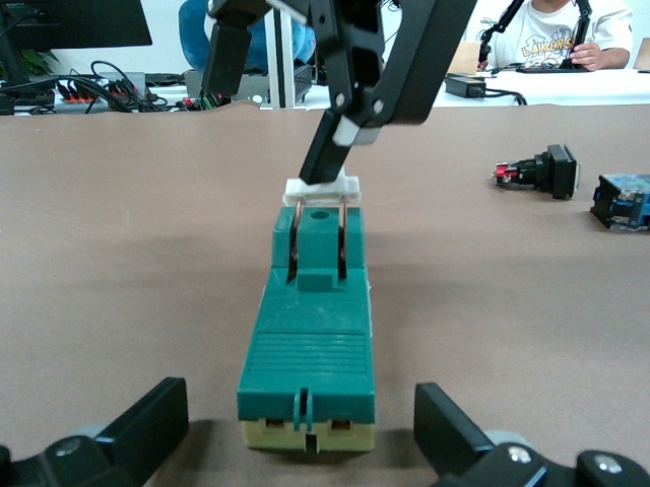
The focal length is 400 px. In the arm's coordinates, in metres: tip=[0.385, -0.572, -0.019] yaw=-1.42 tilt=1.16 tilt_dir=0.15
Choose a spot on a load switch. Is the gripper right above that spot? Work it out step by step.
Load switch: at (310, 350)
Spot straight below the gripper: (303, 396)
Error right in the picture ≈ 0.005 m
Error up in the picture ≈ -0.016 m (measured in the arm's xy plane; from this camera angle, the point appears above the landing spot)
Picture right, in the arm's axes = (cos(yaw), sin(yaw)) = (cos(-1.42), sin(-1.42)) = (0.150, -0.989)
Picture up, in the arm's axes = (-sin(yaw), cos(yaw)) = (0.989, 0.150)
Move = error right × picture right + error up × picture up = 0.005 × (0.150, -0.989) + (-0.016) × (0.989, 0.150) = (-0.015, -0.007) m
New position = tip + move = (0.385, -0.572) + (-0.015, -0.007) = (0.370, -0.579) m
Distance to move = √((-0.015)² + (-0.007)²) = 0.017 m
Lined up (within 0.02 m)? 0.017 < 0.02, so yes
